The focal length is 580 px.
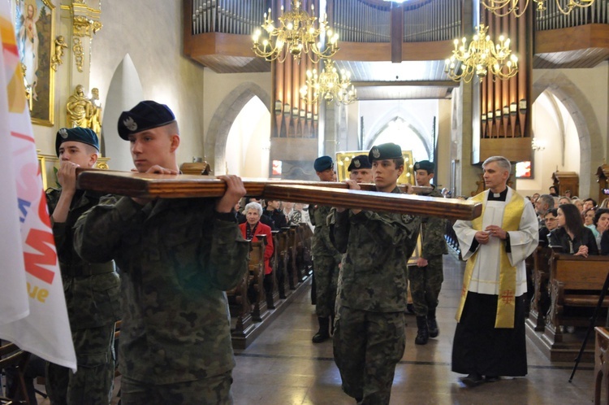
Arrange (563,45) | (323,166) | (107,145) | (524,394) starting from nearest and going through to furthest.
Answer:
(524,394), (323,166), (107,145), (563,45)

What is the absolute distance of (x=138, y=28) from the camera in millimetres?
12195

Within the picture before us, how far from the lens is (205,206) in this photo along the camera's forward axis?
79.1 inches

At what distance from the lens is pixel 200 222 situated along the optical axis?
2.01 m

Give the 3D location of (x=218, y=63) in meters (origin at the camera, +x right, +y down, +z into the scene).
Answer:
(-2.33, -3.77, 15.87)

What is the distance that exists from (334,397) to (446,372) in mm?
1167

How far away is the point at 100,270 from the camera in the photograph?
285cm

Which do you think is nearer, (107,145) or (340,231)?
(340,231)

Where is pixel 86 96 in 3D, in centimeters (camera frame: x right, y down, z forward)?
(-344, -167, 920)

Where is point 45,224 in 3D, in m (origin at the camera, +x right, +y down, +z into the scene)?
(-0.56, 0.05, 1.26)

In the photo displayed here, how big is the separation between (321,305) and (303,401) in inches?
70.6

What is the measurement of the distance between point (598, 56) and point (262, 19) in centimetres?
875

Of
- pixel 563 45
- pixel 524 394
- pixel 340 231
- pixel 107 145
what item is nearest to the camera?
pixel 340 231

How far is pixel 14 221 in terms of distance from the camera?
113cm

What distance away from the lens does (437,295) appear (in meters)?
6.18

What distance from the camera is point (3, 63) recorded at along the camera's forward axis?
117 centimetres

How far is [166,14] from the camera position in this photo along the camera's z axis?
13789mm

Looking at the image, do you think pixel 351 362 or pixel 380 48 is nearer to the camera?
pixel 351 362

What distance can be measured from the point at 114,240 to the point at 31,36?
714 cm

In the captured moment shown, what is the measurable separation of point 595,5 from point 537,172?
38.4 feet

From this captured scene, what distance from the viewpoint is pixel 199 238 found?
2.01m

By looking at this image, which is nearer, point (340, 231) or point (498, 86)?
point (340, 231)

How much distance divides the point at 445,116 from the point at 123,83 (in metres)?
15.8
